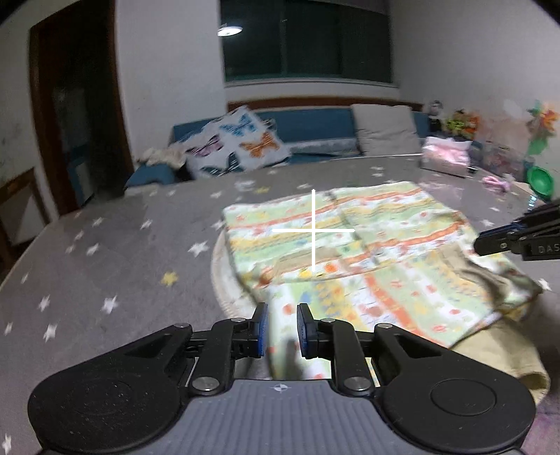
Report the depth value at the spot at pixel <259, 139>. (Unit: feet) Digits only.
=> 5.0
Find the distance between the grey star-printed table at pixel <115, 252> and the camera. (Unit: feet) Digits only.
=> 1.1
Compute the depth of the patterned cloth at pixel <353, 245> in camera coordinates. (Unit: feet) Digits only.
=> 1.0
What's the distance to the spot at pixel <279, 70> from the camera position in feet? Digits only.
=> 7.3
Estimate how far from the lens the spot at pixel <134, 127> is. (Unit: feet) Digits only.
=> 5.2
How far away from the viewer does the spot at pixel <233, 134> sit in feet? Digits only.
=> 4.8
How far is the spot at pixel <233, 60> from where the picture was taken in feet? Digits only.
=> 6.8
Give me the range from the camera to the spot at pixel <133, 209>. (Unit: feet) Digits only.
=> 1.5
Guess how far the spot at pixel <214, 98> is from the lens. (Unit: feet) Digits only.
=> 5.5
